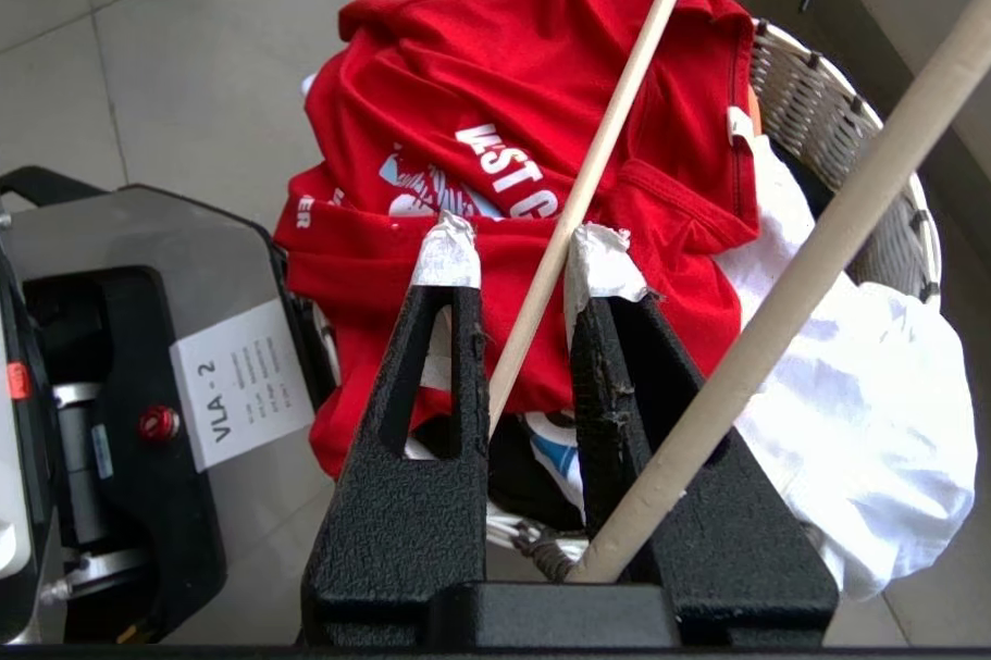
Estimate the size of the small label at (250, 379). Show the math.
Real size: about 9.7 cm
Opposite edges: (183, 408), (298, 359)
Size in pixels = sqrt((298 - 183)^2 + (408 - 359)^2) = 125 px
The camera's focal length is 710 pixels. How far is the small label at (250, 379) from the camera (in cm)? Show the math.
Distance from the camera = focal length * real size / size in pixels = 710 * 9.7 / 125 = 55.1 cm
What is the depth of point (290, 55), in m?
0.941
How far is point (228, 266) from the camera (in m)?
0.564
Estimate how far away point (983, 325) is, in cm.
68.1
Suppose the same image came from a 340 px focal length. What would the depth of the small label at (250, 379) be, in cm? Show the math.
Distance from the camera = focal length * real size / size in pixels = 340 * 9.7 / 125 = 26.4 cm
